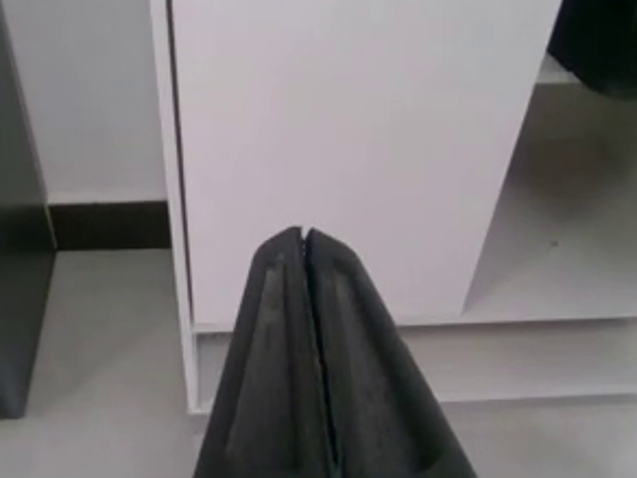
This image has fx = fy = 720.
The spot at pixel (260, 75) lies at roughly 45 cm from the camera.
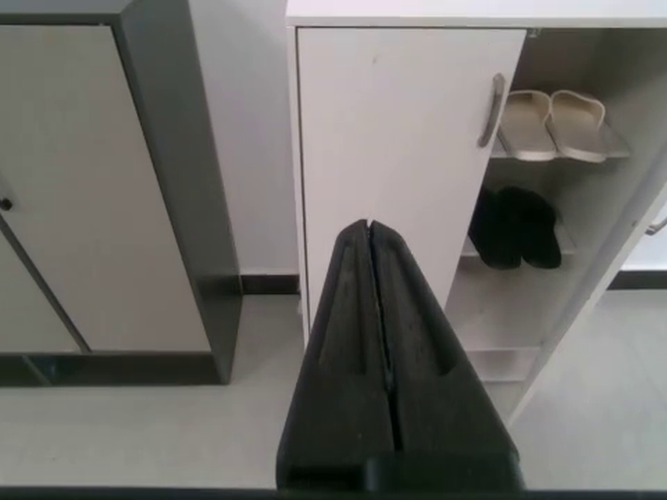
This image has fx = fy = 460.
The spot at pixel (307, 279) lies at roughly 72 cm from the camera.
